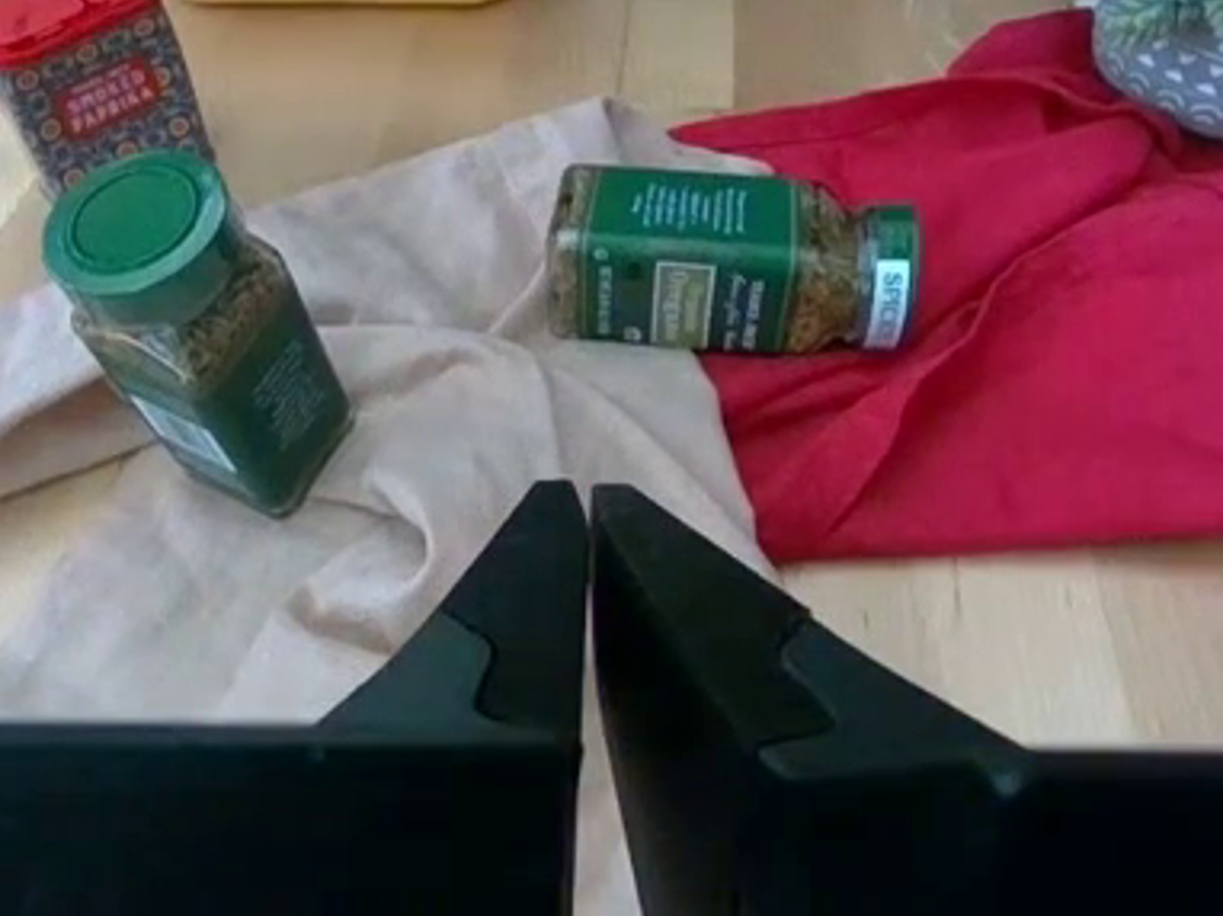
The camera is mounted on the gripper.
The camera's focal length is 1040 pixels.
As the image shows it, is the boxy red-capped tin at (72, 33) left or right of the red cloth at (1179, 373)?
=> Left.
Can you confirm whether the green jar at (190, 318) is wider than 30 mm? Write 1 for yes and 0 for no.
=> 1
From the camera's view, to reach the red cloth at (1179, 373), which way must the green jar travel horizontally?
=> Right.
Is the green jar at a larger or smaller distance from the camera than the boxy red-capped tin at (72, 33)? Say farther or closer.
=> Closer.
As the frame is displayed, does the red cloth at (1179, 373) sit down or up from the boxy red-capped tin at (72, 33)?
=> Down.
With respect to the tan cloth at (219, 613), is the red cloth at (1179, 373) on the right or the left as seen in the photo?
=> Right.
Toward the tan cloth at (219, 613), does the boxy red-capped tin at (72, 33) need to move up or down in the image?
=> Down.
